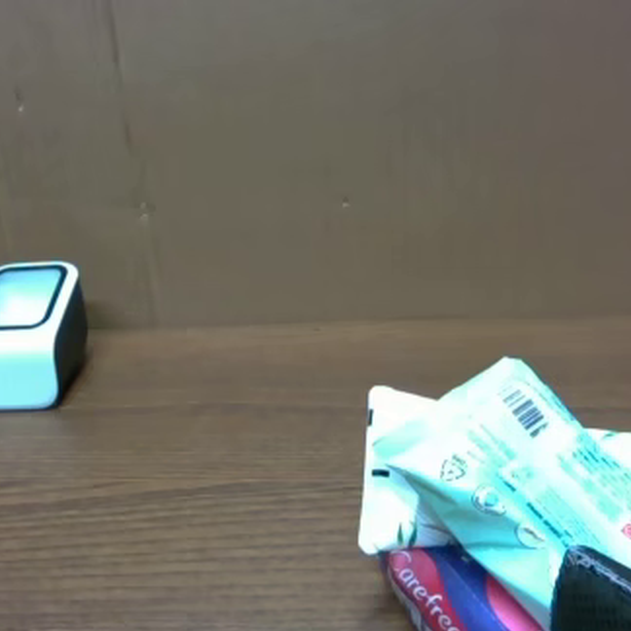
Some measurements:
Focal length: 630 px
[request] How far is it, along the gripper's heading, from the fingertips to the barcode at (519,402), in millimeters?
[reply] 159 mm
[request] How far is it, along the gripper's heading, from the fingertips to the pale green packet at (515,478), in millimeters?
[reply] 129 mm
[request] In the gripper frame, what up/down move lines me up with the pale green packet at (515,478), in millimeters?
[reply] 76 mm down
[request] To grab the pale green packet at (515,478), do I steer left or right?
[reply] Right
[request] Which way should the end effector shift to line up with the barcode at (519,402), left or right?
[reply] Right
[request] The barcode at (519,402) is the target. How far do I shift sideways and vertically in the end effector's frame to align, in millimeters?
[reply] 114 mm right, then 59 mm down
